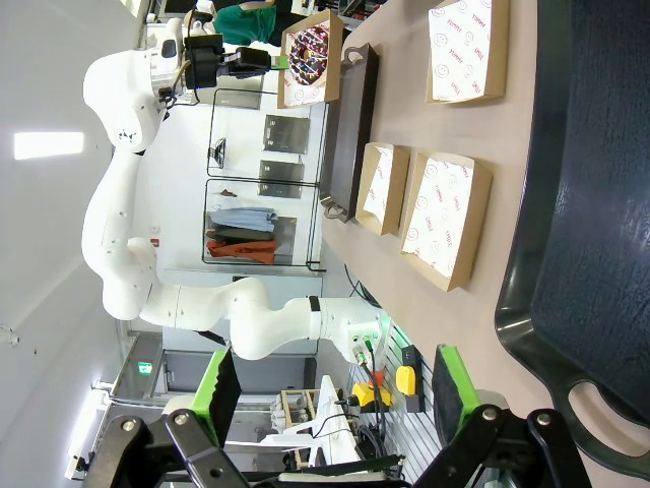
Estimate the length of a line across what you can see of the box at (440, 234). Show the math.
True span: about 15.3 cm
Endpoints: (432, 281), (455, 154)
Apparent span = sqrt((455 - 432)^2 + (281 - 154)^2) = 129 px
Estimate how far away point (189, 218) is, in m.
4.101
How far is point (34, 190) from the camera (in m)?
2.015
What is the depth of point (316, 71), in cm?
48.3
